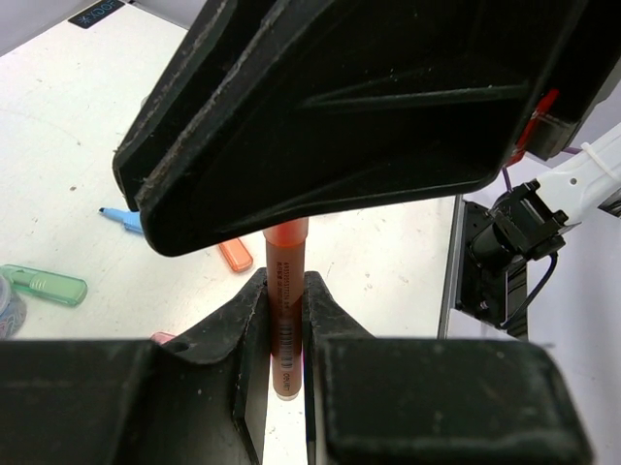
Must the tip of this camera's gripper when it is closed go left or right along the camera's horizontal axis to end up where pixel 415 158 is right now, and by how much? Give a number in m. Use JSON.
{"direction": "right", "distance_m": 0.032}

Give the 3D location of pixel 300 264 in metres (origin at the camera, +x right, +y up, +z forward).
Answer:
(-0.001, -0.008, 0.110)

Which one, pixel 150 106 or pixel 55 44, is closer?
pixel 150 106

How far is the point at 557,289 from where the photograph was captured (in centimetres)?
57.9

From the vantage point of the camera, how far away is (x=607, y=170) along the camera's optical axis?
1.255ft

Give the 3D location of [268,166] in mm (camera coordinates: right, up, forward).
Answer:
(-6, 13, 69)

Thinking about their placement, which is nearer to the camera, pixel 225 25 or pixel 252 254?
pixel 225 25

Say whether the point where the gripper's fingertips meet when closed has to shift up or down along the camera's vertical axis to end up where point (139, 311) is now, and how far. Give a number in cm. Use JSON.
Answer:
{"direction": "down", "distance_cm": 6.2}

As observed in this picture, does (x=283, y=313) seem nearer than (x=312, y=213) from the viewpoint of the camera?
No

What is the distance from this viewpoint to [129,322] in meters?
0.388

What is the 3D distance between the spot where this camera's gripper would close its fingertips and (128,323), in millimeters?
302

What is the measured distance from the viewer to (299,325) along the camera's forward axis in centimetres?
12.3

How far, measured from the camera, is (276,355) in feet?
0.421

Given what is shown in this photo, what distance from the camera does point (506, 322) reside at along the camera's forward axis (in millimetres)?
501

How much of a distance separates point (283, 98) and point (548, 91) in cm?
6.0

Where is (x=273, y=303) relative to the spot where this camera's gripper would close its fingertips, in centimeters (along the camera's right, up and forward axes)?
(-0.4, -0.4, -3.2)

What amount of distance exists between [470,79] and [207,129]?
53 mm

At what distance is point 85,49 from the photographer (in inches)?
22.94

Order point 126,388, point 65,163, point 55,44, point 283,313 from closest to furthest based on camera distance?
point 126,388
point 283,313
point 65,163
point 55,44

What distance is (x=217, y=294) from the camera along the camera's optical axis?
0.429 metres

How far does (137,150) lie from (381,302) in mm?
439

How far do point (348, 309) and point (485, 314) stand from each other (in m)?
0.194

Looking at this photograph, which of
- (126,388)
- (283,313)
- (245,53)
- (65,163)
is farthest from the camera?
(65,163)

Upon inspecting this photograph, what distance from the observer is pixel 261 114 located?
61mm

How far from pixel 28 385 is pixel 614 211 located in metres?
0.929

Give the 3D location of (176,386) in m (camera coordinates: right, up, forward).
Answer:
(-0.015, -0.018, 0.045)

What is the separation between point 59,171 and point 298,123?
0.494 metres
